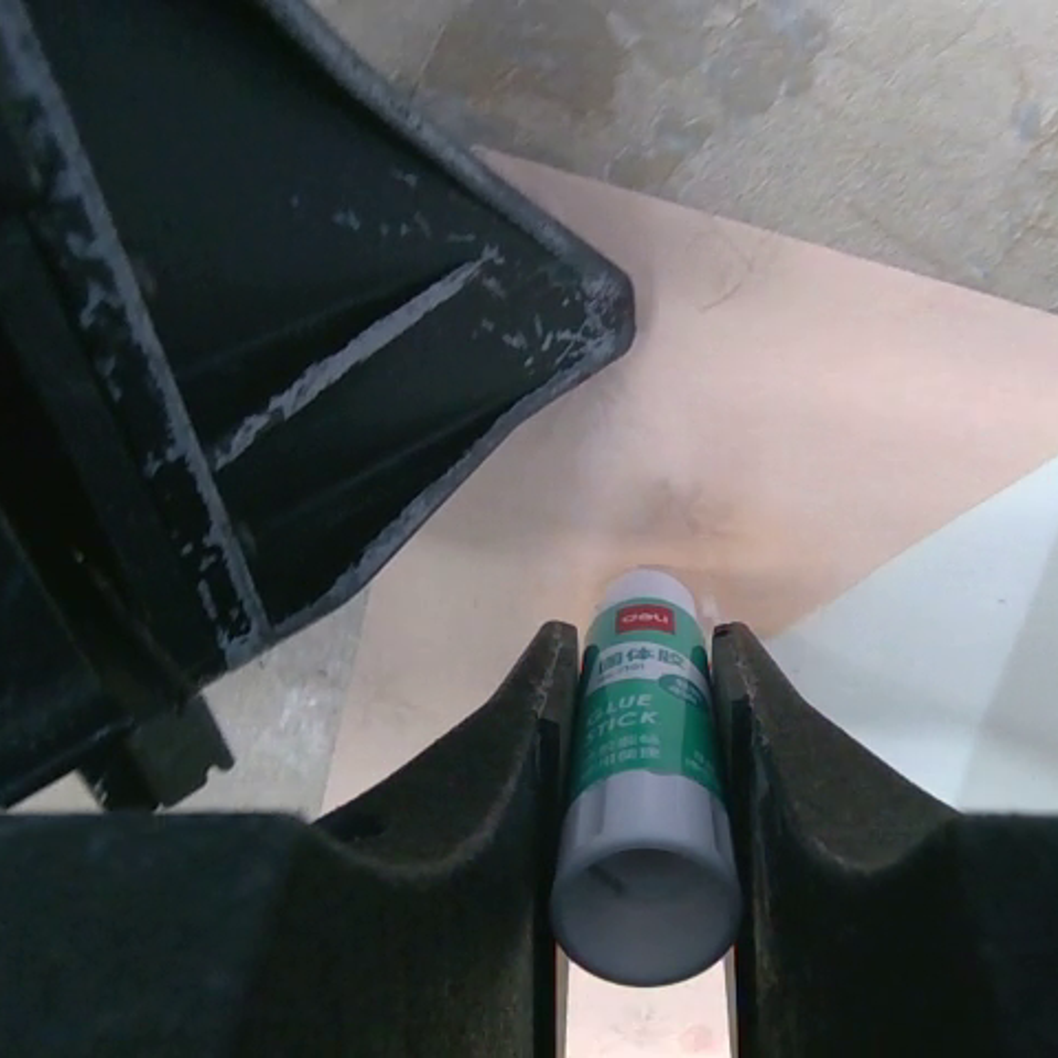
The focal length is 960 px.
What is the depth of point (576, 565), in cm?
16.8
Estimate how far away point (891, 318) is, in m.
0.158
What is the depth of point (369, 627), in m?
0.171
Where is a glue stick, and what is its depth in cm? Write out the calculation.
Pixel: (644, 893)
Edges: (569, 778), (719, 778)
Apparent size = 719 - 569 = 150 px
Physical size ≈ 1.7 cm
Depth = focal length * physical size / apparent size = 960 * 1.7 / 150 = 10.9 cm
